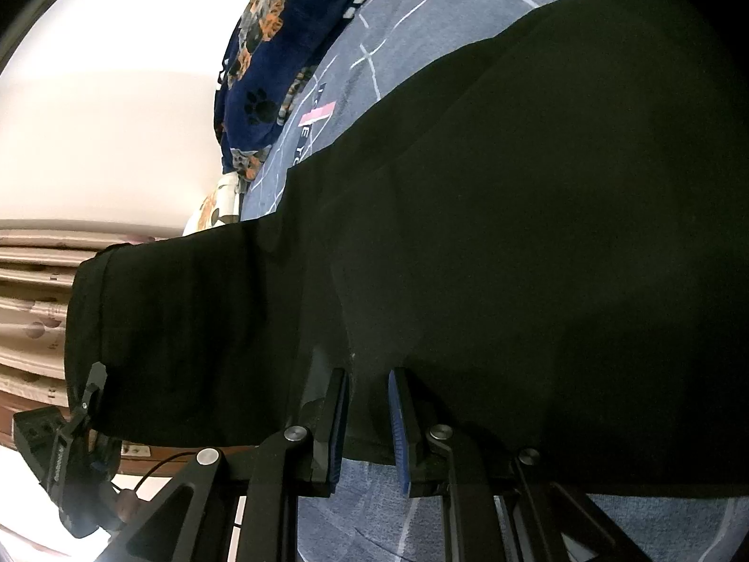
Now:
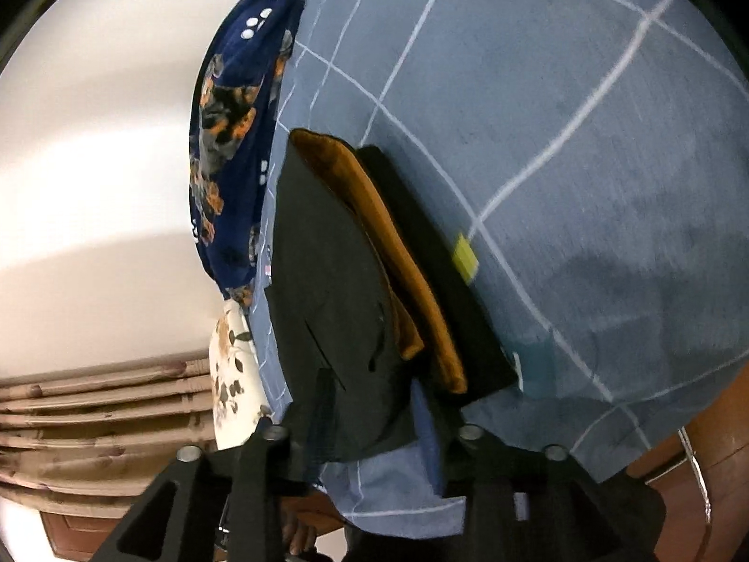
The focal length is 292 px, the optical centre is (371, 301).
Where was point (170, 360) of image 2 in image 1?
[138, 230]
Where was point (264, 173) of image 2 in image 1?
[357, 5]
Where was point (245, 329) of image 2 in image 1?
[234, 211]
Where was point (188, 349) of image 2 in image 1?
[162, 224]
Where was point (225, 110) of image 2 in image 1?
out of view
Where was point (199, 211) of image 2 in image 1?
[239, 44]
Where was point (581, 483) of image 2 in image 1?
on the gripper
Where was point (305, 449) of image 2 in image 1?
on the gripper
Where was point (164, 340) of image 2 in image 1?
[139, 205]
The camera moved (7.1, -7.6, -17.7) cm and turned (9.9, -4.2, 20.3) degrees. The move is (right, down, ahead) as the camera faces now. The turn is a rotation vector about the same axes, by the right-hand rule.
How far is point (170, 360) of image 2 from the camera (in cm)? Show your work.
Match in image 1: (138, 230)
Lens distortion: too large to triangulate
Depth by eye ≈ 116.1 cm
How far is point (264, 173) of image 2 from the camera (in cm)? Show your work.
Match in image 1: (357, 5)
Lens distortion: too large to triangulate
Depth by eye ≈ 47.0 cm
